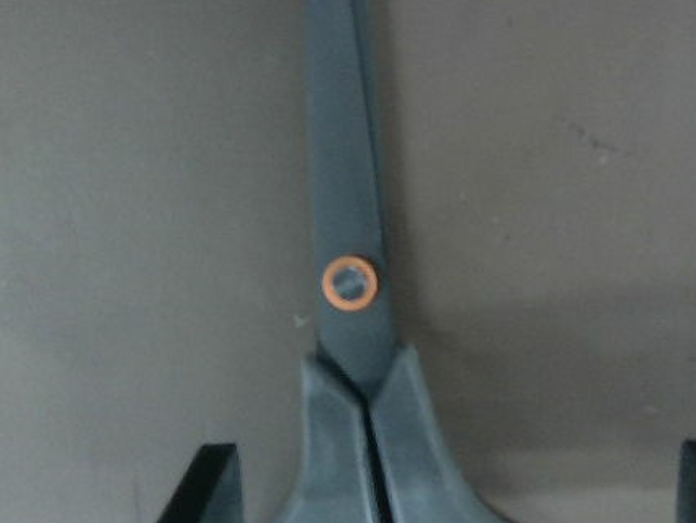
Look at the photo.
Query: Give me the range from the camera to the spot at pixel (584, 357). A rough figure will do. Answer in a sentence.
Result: That's 0.15 metres.
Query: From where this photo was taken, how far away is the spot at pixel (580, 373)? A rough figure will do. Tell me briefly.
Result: 0.15 metres from the camera.
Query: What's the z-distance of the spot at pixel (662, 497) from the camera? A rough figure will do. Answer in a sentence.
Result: It's 0.15 metres away.
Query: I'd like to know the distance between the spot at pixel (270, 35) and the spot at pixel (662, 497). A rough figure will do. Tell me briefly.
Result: Roughly 0.12 metres in a straight line.
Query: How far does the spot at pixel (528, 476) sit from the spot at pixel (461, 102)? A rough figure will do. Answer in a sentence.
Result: They're about 0.08 metres apart.
